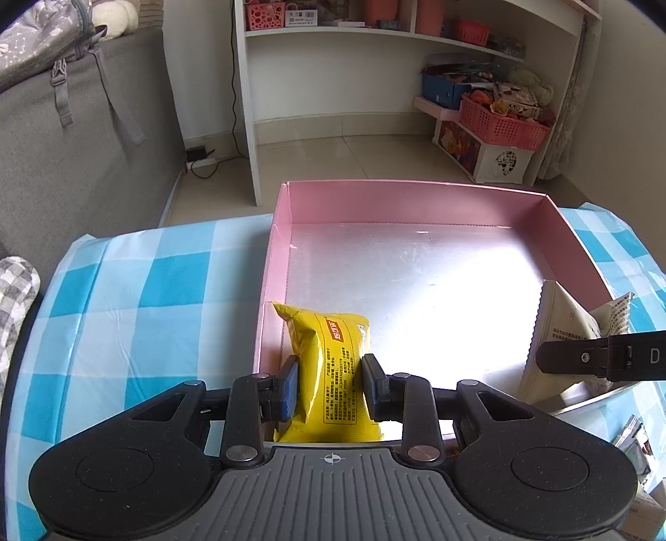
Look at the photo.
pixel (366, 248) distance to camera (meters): 0.250
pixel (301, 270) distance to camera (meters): 0.236
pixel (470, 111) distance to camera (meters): 0.817
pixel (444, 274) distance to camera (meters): 0.234
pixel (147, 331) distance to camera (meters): 0.194
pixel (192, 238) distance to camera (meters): 0.256
